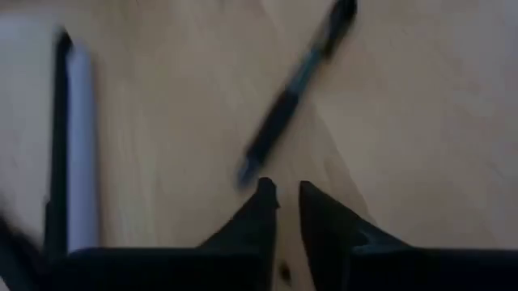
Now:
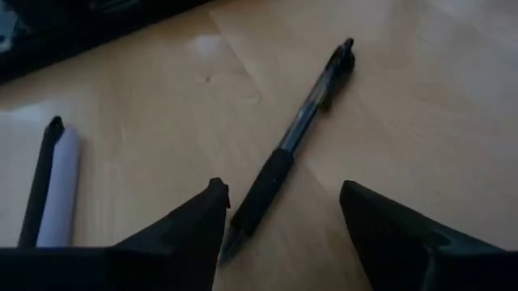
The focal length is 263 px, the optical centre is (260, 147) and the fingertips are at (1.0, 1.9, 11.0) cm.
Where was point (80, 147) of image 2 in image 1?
[93, 69]
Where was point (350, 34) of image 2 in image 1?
out of view
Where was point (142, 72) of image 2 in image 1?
out of view
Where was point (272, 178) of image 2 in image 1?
[280, 116]
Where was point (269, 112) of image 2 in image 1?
[279, 47]
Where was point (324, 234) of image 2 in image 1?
[322, 164]
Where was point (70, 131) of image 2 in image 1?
[82, 51]
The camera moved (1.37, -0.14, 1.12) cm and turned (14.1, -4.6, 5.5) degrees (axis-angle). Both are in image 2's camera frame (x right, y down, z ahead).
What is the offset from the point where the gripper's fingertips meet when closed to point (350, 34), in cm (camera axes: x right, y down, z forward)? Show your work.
Same point in image 1: out of view, so can't triangulate
Estimated depth ≈ 15.4 cm
Right of the camera = (x − centre x) × depth ÷ focal length = (350 − 260) × 15.4 ÷ 263 = 5.3 cm
Down from the camera = (y − centre y) × depth ÷ focal length = (34 − 147) × 15.4 ÷ 263 = -6.6 cm
Offset = (right, down, depth) − fingertips = (5.3, -6.6, 15.4) − (1.0, 1.9, 11.0) = (4.3, -8.5, 4.4) cm
Would closing now pinch that exact spot? no
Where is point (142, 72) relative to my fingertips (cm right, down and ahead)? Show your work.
Same point in image 1: out of view, so can't triangulate
Estimated depth ≈ 17.0 cm
Right of the camera = (x − centre x) × depth ÷ focal length = (142 − 260) × 17.0 ÷ 263 = -7.6 cm
Down from the camera = (y − centre y) × depth ÷ focal length = (72 − 147) × 17.0 ÷ 263 = -4.8 cm
Offset = (right, down, depth) − fingertips = (-7.6, -4.8, 17.0) − (1.0, 1.9, 11.0) = (-8.6, -6.7, 6.0) cm
Would closing now pinch that exact spot? no
